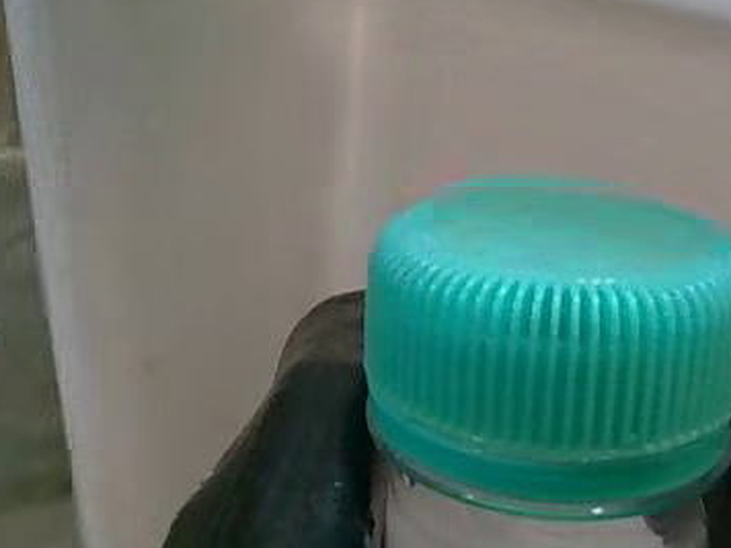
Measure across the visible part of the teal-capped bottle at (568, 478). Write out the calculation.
Physical size ≈ 2.6 cm
Edge pixels: (389, 478), (717, 478)
Size in the image = 717 - 389 = 328 px
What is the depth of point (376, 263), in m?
0.066
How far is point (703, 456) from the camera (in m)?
0.065
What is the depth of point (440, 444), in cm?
6.3
